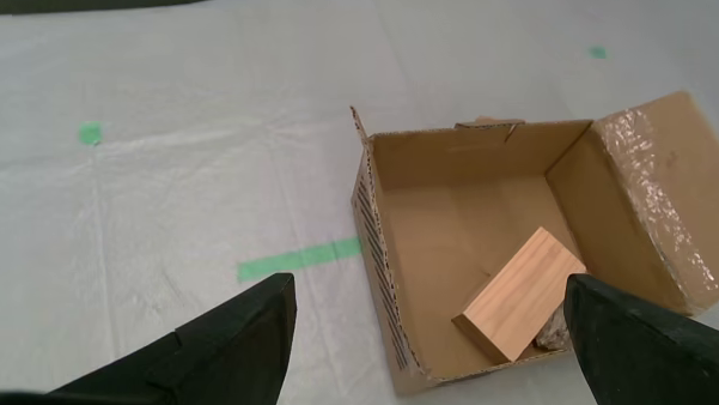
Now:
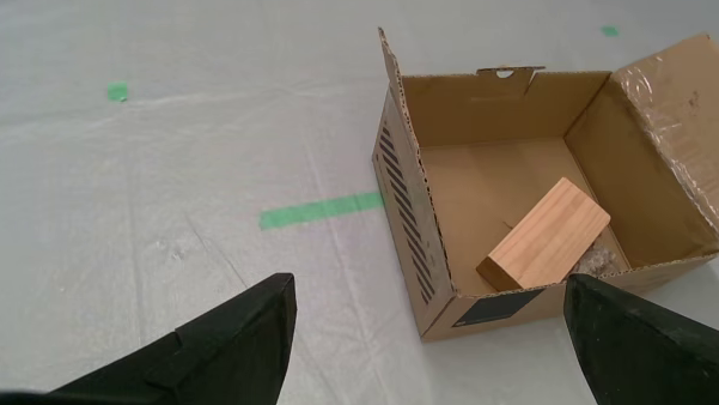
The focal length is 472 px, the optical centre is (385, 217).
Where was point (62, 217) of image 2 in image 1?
[37, 274]
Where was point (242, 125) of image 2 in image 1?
[219, 168]
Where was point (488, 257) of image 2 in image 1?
[463, 314]
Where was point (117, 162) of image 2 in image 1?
[92, 212]
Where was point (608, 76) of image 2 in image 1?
[589, 124]
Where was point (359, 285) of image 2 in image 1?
[336, 339]
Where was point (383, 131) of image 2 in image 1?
[360, 184]
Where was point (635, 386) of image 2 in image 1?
on the gripper
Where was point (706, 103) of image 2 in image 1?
[682, 165]
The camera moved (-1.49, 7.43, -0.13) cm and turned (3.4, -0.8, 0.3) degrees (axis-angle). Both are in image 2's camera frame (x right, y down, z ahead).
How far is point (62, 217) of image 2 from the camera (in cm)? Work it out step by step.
In image 1: (37, 274)
Lens distortion: small
Without the rotation = (37, 274) rotated by (-3.4, 0.8, -0.3) degrees = (44, 304)
Disparity in y = 304 - 217 = 87 px
Pixels from centre = 304 - 217 = 87 px
Depth = (focal length · move down - pixels from centre · move ahead) / disparity = (472 · 7.43 - 87 · (-0.13)) / 87 = (3506.96 - (-11.31)) / 87 = 3518.27 / 87 = 40.4 cm
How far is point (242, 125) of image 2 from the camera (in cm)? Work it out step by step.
In image 1: (219, 168)
Lens distortion: small
Without the rotation = (219, 168) rotated by (-3.4, 0.8, -0.3) degrees = (227, 197)
Disparity in y = 197 - 125 = 72 px
Pixels from centre = 197 - 217 = -20 px
Depth = (focal length · move down - pixels from centre · move ahead) / disparity = (472 · 7.43 - (-20) · (-0.13)) / 72 = (3506.96 - 2.6) / 72 = 3504.36 / 72 = 48.7 cm
